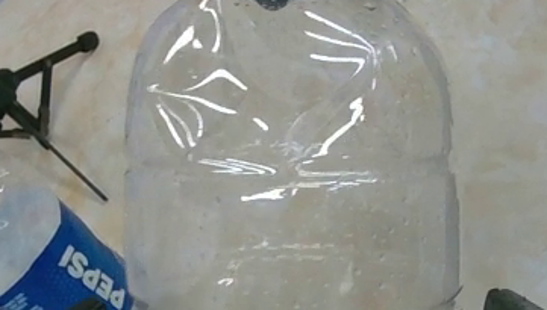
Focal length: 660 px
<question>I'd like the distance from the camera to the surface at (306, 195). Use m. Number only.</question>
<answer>0.106</answer>
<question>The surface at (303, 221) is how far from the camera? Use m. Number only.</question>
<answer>0.106</answer>
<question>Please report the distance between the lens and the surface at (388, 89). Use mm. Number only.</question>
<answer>112</answer>
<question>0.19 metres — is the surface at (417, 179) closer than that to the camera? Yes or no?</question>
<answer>Yes.</answer>
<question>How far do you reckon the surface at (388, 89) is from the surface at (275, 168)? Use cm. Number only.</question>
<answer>2.4</answer>
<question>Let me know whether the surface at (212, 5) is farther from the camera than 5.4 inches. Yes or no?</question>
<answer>No.</answer>
